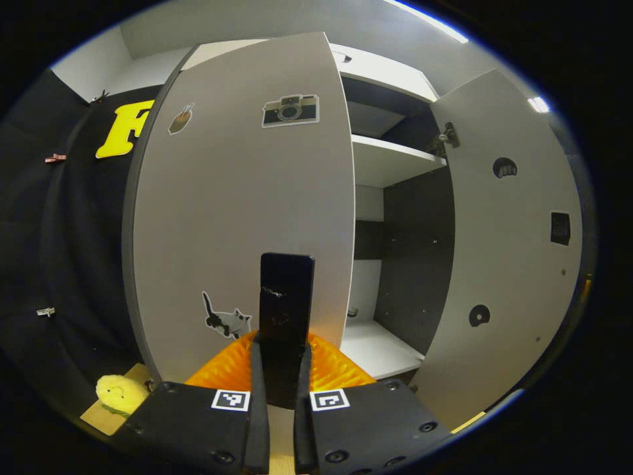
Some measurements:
Of the two, the point at (107,288) and the point at (225,204), which one is farther back?
In this photo, of the point at (107,288) and the point at (225,204), the more distant one is the point at (107,288).
Quick one: the point at (335,134) nearer the lens than the point at (423,128)?
yes
Find the distance between the point at (153,281) and the camera.
Measured from the camera, the point at (153,281) is 17.7 cm away.
